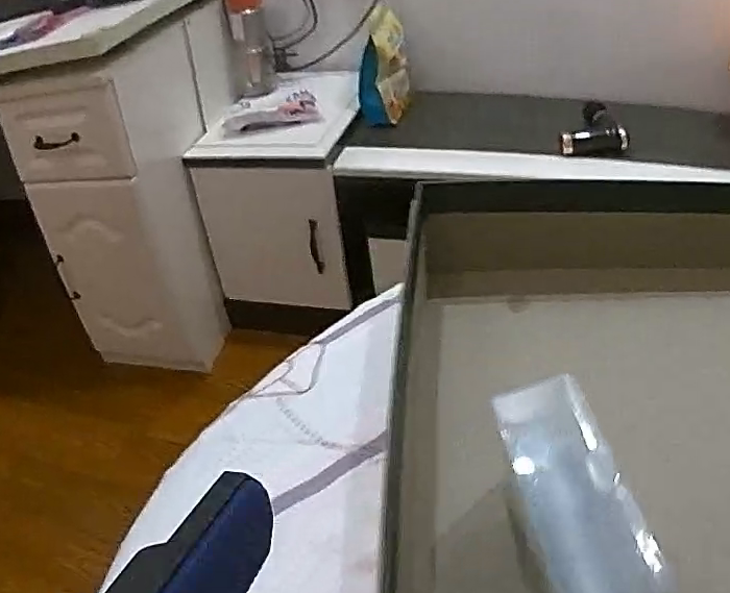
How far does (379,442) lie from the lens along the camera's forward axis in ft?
0.882

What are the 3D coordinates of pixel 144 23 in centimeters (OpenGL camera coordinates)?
(-40.0, 45.0, -98.8)

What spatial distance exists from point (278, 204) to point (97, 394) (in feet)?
1.972

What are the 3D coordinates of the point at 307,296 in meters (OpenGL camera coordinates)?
(-0.121, 0.000, -1.332)

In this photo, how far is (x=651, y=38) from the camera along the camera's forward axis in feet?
3.771

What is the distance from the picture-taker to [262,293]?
1.360 metres

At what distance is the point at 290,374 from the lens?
1.007 feet

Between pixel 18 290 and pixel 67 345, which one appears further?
pixel 18 290

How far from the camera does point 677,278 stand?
1.032 ft

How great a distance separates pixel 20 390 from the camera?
1.368m

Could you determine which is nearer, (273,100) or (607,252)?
(607,252)

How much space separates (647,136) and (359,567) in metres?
1.109

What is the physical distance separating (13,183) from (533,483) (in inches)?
85.67

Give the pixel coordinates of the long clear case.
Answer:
[583, 508]

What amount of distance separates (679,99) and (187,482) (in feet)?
4.260

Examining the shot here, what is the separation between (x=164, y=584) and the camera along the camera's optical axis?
0.081 meters

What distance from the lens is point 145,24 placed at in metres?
0.987

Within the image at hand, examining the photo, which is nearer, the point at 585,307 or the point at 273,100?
the point at 585,307
